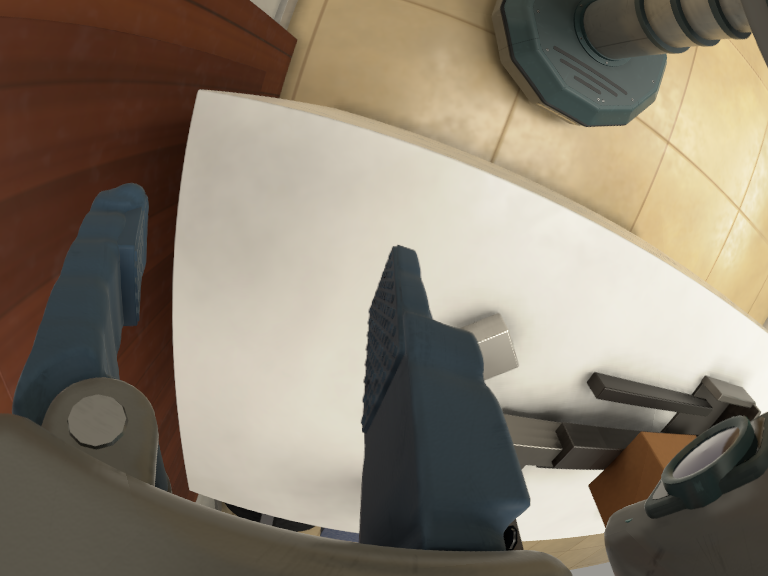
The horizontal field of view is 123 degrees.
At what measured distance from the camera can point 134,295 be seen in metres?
0.086

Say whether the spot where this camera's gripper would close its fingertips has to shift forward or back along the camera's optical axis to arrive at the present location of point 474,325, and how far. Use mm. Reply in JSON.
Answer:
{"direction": "forward", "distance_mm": 153}

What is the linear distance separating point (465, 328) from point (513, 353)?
0.153ft

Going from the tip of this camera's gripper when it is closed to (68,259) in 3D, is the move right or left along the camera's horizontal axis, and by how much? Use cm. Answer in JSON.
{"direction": "left", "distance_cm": 7.3}

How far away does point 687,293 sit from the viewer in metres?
0.291

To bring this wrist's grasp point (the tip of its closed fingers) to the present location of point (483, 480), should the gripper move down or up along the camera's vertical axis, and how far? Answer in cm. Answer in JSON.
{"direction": "down", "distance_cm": 3.5}

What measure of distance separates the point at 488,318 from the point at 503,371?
0.160ft

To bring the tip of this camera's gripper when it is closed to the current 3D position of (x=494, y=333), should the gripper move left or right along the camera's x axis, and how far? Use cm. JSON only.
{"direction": "right", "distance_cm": 9.1}

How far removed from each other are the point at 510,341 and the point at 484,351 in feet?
0.076

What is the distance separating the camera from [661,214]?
40.46 inches

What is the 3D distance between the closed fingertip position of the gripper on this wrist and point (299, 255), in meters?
0.146

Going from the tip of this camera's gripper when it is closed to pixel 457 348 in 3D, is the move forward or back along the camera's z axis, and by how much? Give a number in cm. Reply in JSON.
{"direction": "back", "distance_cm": 6.2}

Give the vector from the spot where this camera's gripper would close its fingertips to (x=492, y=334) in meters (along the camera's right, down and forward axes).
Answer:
(0.089, 0.041, 0.132)

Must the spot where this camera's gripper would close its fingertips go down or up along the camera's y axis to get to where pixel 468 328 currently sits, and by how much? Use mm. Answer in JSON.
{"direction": "down", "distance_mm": 39}

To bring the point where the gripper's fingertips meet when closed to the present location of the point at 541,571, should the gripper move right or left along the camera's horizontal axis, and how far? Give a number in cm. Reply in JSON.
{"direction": "right", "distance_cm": 2.1}

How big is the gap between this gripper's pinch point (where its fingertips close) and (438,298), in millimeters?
155

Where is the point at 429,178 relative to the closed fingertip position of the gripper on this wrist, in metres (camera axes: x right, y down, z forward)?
(0.035, -0.074, 0.102)

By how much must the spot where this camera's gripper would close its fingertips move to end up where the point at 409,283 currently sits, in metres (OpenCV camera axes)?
(0.010, 0.003, -0.036)

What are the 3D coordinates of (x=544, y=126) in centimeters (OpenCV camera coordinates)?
(47.9, -48.2, 91.9)

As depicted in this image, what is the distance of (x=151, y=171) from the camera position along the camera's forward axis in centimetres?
41.6
